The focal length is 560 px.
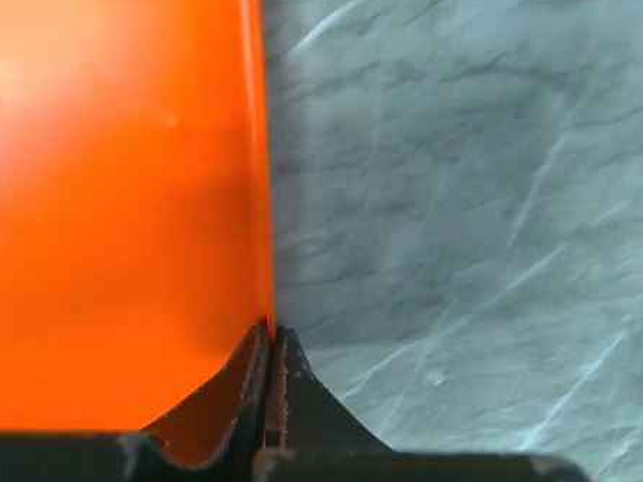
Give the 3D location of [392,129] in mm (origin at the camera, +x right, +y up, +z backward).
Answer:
(15, 24, -123)

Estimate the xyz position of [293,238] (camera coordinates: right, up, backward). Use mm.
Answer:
(-7, 0, -135)

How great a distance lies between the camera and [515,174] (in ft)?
0.433

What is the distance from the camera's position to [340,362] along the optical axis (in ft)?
0.521

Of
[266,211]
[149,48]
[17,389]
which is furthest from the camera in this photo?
[17,389]

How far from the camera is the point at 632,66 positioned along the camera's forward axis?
12.1 cm

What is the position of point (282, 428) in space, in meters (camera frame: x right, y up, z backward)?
(-0.006, -0.028, -0.081)

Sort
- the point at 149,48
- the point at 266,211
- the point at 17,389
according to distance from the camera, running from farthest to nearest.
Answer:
the point at 17,389 > the point at 266,211 > the point at 149,48

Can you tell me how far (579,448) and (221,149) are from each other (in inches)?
6.23

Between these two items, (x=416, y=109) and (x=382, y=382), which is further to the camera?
(x=382, y=382)

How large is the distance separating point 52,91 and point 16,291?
0.053m

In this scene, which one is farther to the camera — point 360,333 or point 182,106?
point 360,333

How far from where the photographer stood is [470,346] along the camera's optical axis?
0.160 meters

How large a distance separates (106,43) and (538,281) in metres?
0.118

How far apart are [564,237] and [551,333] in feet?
0.107

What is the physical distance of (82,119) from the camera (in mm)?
114

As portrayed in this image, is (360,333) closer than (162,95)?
No

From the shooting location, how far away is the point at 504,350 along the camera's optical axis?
6.39 inches

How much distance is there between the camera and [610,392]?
17.6 centimetres

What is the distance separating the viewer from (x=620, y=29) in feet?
0.383

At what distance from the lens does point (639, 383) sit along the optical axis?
6.91 inches

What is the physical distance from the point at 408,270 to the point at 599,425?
0.097 m

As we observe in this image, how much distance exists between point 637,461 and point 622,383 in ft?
0.148
